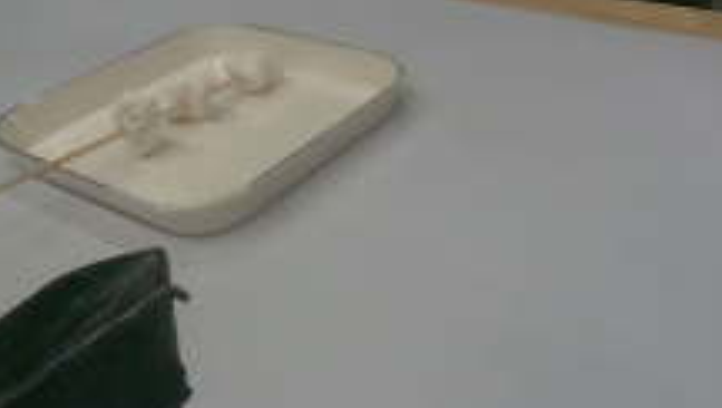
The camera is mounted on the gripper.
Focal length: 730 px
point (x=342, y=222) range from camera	29.1 cm.
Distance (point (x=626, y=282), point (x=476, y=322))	5.5 cm.
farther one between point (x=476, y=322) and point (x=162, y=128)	Point (x=162, y=128).
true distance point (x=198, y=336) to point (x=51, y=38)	32.2 cm.
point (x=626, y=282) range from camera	24.1 cm.
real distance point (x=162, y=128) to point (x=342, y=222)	12.5 cm.
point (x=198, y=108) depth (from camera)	38.0 cm.
